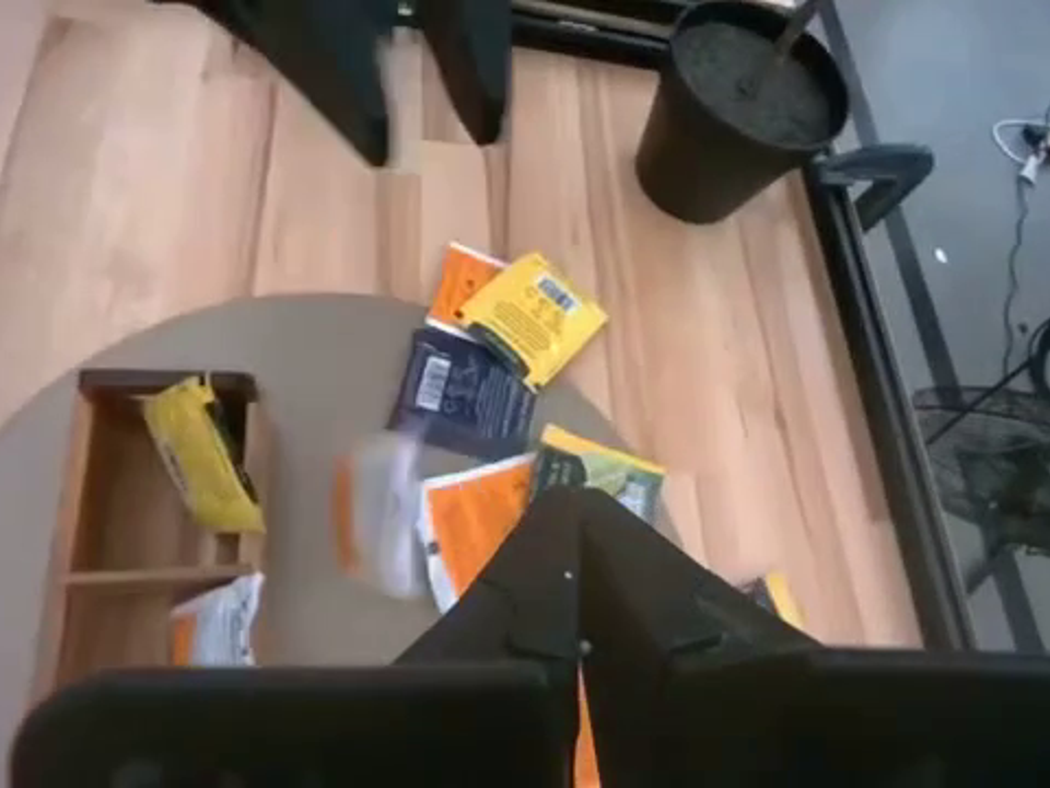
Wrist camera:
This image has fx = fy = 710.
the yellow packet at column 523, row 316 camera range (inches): 16
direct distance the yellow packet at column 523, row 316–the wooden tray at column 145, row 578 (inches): 9
